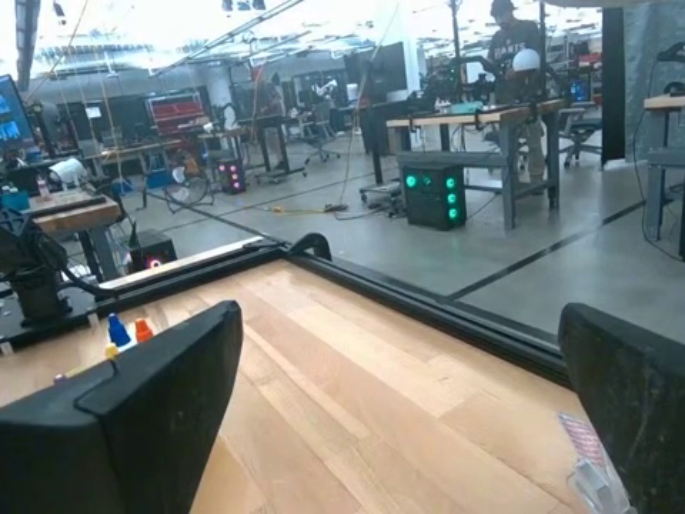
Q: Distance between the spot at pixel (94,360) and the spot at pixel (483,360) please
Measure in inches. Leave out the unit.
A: 18
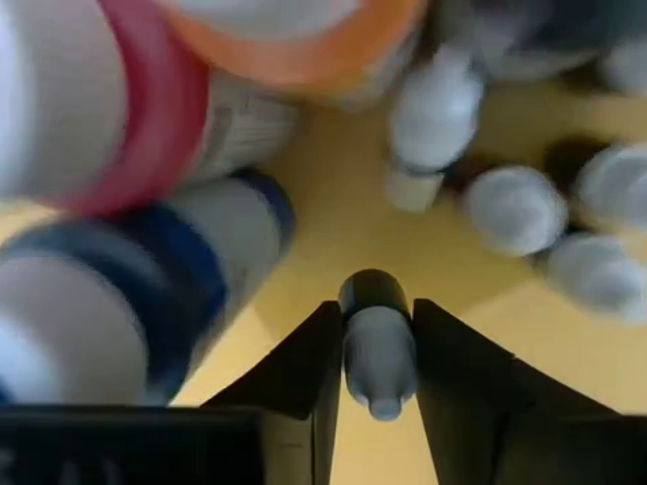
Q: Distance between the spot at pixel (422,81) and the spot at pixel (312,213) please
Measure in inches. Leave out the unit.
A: 2
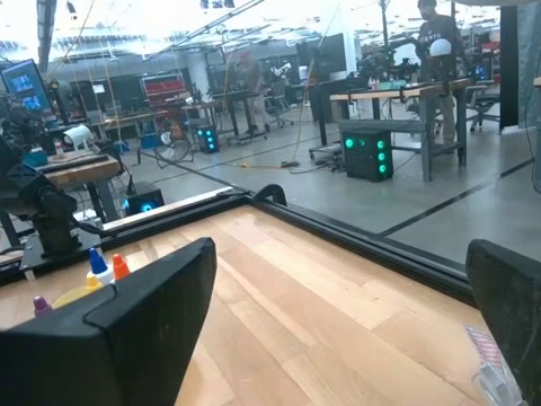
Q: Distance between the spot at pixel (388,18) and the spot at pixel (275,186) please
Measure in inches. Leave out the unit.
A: 141
